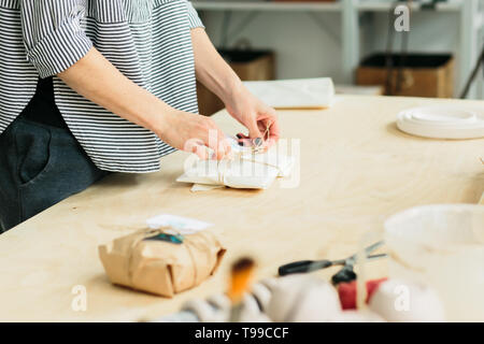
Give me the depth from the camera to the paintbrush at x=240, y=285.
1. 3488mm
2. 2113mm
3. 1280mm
3.
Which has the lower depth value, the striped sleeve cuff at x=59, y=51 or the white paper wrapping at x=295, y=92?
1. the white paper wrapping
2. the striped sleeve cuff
2.
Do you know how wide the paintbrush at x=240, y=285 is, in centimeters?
2.2cm
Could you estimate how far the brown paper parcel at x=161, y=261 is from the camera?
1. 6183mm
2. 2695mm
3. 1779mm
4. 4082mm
3.
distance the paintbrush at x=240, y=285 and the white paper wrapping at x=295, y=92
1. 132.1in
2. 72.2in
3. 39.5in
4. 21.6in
2.
